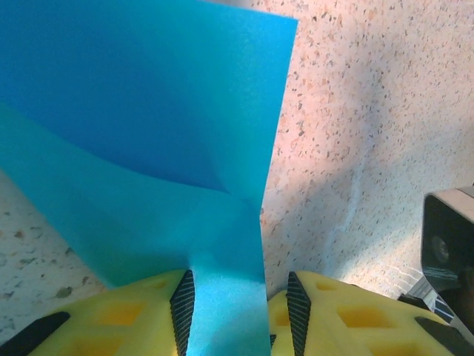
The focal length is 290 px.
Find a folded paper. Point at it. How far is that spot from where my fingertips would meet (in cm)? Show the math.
Where the fingertips would meet: at (240, 283), depth ~ 9.3 cm
Folded paper: at (148, 148), depth ~ 7.7 cm
Ahead = object depth - fingertip depth = 7.7 - 9.3 = -1.6 cm
Right of the fingertips ~ -2.5 cm
Down from the fingertips ~ -4.2 cm
Total distance = sqrt(ahead**2 + right**2 + down**2) = sqrt((-1.6)**2 + (-2.5)**2 + (-4.2)**2) = 5.1 cm
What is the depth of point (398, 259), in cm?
29.1
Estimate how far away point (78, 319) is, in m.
0.062
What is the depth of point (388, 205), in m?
0.220
